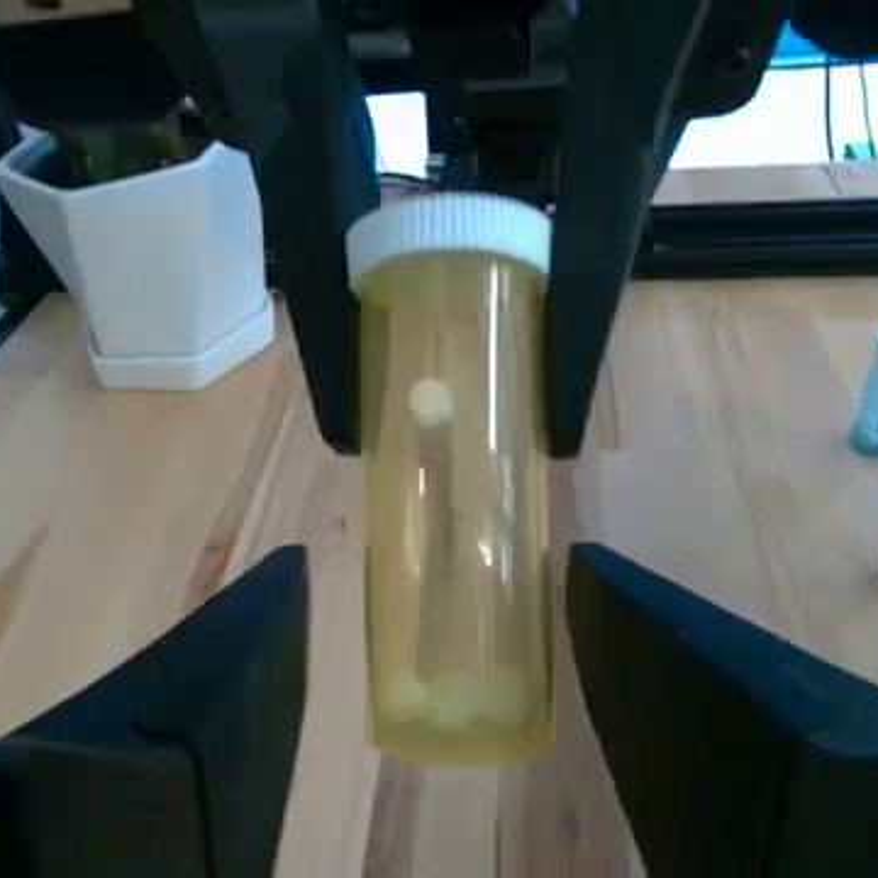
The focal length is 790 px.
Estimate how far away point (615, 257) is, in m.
0.11
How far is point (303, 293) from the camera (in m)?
0.12
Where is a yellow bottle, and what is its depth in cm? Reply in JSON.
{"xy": [449, 247], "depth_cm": 10.1}
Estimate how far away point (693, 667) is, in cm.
7.2
